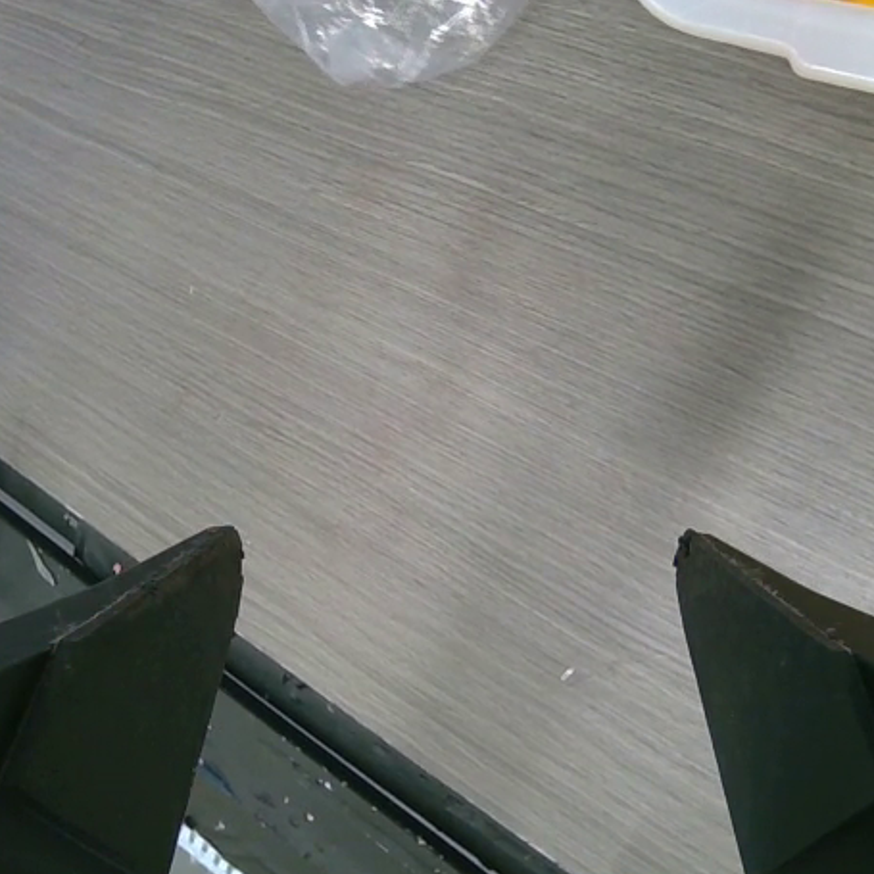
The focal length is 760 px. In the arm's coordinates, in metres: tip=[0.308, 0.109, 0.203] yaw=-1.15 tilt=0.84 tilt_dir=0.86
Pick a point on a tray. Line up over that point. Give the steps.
Tray: at (871, 60)
Going straight down, the gripper lands at: (654, 448)
Error right in the picture ≈ 0.070 m
Error up in the picture ≈ 0.109 m
Picture right, in the arm's axes = (cos(yaw), sin(yaw)) = (cos(-1.15), sin(-1.15)) = (0.408, -0.913)
Picture up, in the arm's axes = (-sin(yaw), cos(yaw)) = (0.913, 0.408)
Move = error right * picture right + error up * picture up = 0.070 * (0.408, -0.913) + 0.109 * (0.913, 0.408) = (0.128, -0.019) m
Target = tip + move = (0.308, 0.109) + (0.128, -0.019) = (0.436, 0.090) m
Distance to move = sqrt(0.128^2 + (-0.019)^2) = 0.129 m
Lined up before moving (within 0.02 m)? 0.129 >= 0.02, so no
